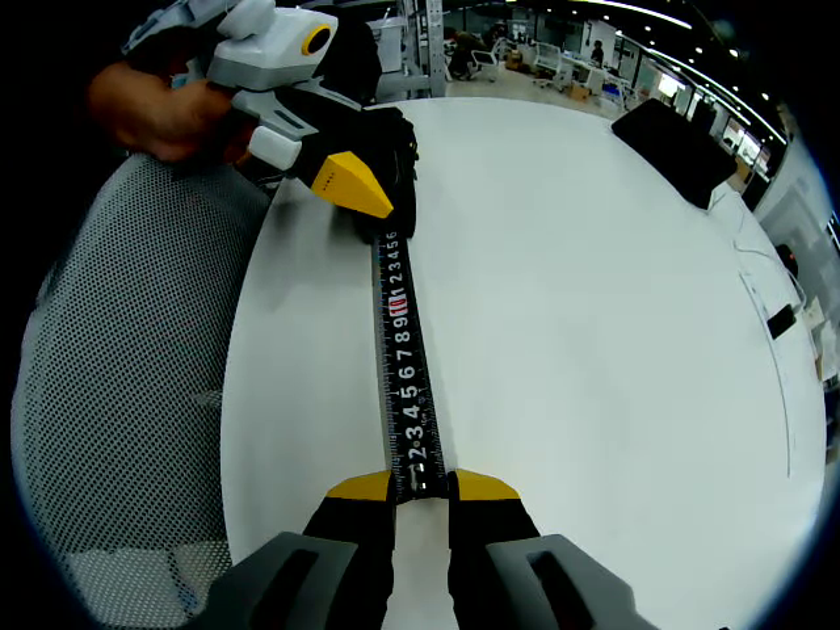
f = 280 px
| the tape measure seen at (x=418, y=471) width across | 2.2cm |
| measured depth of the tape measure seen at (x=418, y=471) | 10.6cm |
